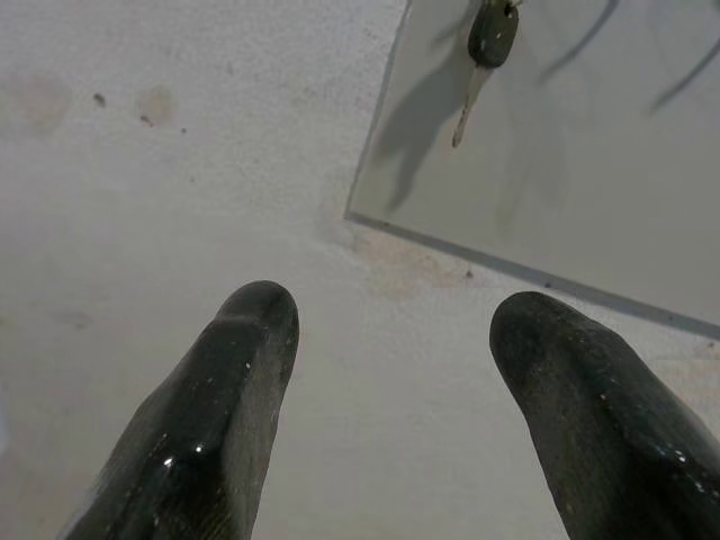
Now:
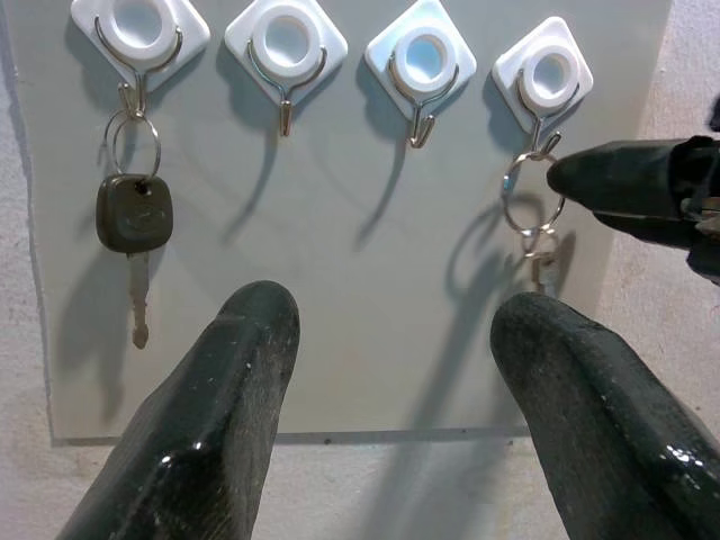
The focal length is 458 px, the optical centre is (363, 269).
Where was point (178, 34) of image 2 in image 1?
out of view
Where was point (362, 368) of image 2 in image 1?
[607, 228]
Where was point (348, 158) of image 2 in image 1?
[678, 24]
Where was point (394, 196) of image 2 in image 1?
[705, 71]
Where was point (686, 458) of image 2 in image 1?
on the gripper
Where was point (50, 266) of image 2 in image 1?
[400, 67]
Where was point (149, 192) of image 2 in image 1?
[509, 16]
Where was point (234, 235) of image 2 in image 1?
[550, 76]
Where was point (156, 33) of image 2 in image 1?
out of view
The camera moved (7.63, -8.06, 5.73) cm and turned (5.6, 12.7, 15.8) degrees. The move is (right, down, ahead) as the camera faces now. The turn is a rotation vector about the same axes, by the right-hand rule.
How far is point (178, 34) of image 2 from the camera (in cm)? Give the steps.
Same point in image 1: out of view, so can't triangulate
Depth ≈ 18.1 cm
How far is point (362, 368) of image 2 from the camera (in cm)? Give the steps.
Same point in image 1: (607, 228)
Lens distortion: small
With the camera's turn undone = (607, 228) rotated by (-5.6, -12.7, -15.8) degrees = (476, 228)
Parallax in y = 228 - 368 = -140 px
Pixels from centre = 228 - 269 = -41 px
Depth = (focal length · move down - pixels from centre · move ahead) / parallax = (458 · (-8.06) - (-41) · 5.73) / (-140) = (-3691.48 - (-234.93)) / (-140) = -3456.55 / (-140) = 24.7 cm
